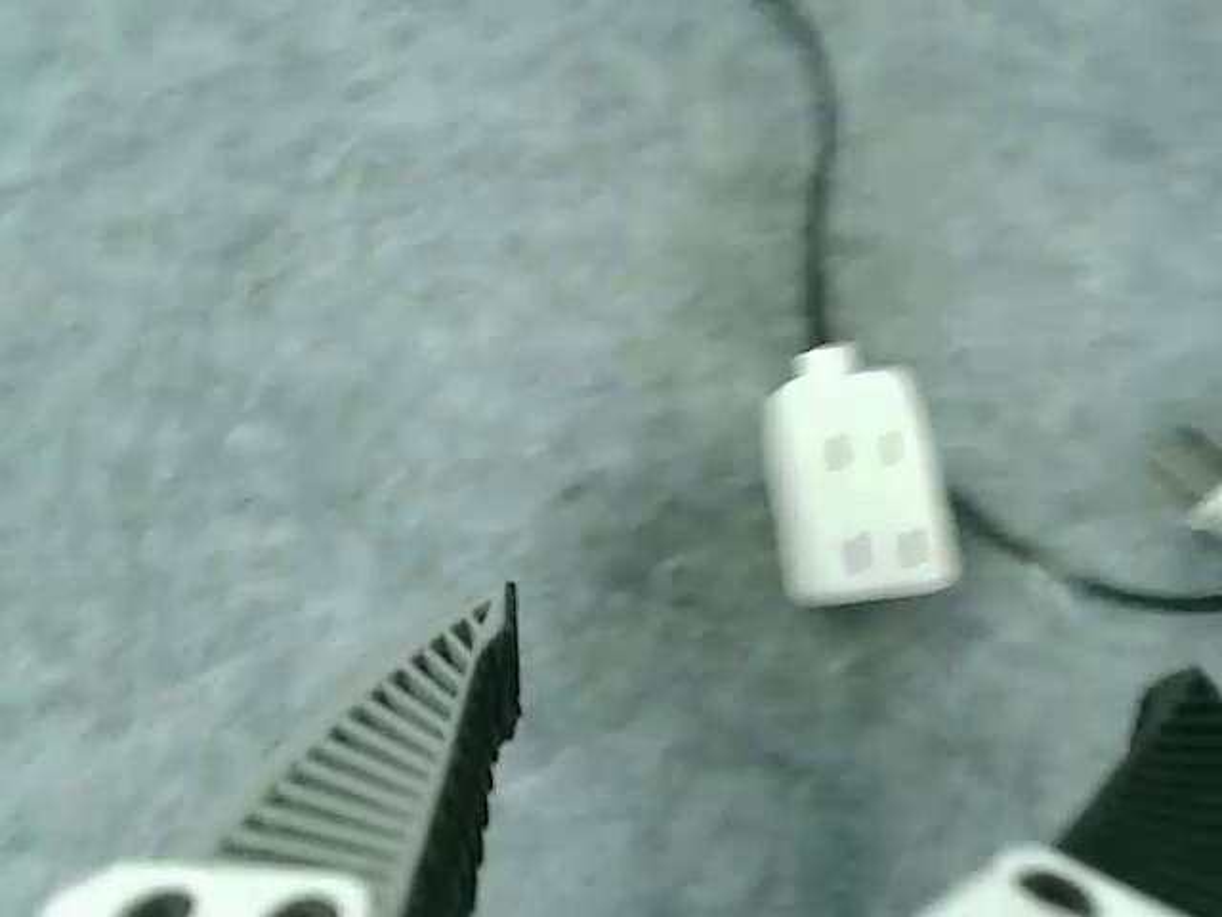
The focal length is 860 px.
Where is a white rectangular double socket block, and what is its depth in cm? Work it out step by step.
Position in the image: (850, 449)
Edge pixels: (836, 347), (876, 598)
Apparent size = √((876 − 836)² + (598 − 347)²) = 254 px
True size ≈ 5.4 cm
Distance from the camera = focal length × true size / apparent size = 860 × 5.4 / 254 = 18.3 cm
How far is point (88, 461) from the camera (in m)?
0.187
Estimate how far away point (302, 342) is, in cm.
19.7
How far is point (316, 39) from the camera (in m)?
0.211
